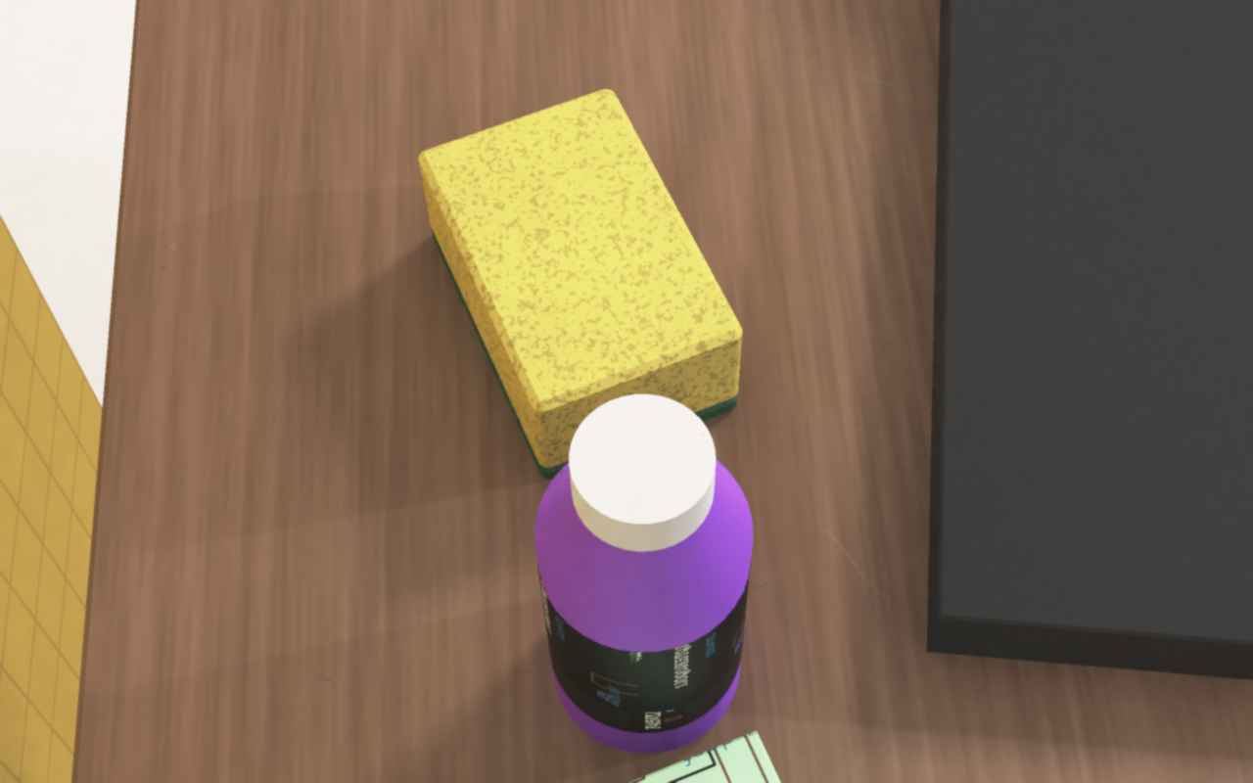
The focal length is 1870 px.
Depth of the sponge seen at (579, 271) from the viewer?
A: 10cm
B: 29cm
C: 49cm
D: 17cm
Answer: C: 49cm
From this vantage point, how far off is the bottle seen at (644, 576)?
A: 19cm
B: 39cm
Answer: B: 39cm
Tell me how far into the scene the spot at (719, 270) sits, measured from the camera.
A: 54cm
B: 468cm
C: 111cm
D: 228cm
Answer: A: 54cm
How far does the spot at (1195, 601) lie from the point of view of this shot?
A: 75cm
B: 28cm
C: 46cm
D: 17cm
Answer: C: 46cm
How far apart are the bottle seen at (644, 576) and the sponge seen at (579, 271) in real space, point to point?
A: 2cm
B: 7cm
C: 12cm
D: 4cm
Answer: C: 12cm
